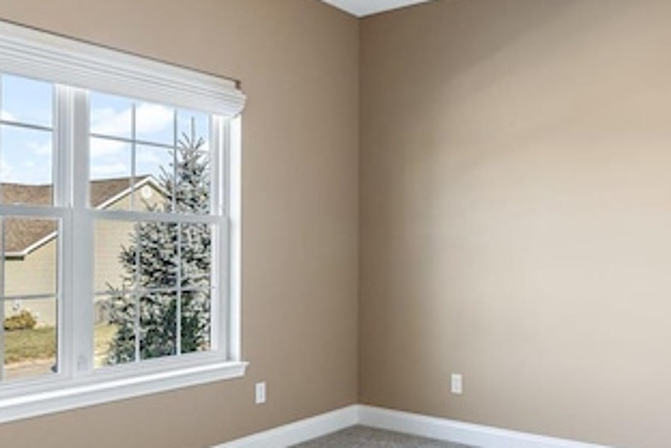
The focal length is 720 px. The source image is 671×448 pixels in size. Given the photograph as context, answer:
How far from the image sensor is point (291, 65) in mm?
4451

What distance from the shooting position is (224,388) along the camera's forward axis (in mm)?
3966

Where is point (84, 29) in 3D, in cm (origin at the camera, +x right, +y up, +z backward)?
(-113, 88, -336)

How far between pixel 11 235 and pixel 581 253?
289cm

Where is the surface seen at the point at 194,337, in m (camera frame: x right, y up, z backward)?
(-0.77, -0.62, -3.99)

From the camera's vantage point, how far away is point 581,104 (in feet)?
13.1

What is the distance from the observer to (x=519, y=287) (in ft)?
13.8

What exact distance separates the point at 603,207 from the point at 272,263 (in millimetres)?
1912

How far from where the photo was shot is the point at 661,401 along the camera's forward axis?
12.0ft

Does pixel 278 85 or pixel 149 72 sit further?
pixel 278 85

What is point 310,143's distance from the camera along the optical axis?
4585mm

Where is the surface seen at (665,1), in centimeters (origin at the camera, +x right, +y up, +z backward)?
(172, 116, -372)

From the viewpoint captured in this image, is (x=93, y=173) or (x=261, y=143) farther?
(x=261, y=143)

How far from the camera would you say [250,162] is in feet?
13.7

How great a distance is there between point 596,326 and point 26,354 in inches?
113

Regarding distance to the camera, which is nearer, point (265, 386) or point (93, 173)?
point (93, 173)

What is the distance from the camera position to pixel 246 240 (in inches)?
163

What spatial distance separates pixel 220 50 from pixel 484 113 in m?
1.60

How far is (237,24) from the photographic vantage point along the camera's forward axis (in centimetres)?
409

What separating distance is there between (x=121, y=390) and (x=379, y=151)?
231cm

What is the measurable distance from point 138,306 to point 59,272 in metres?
0.47
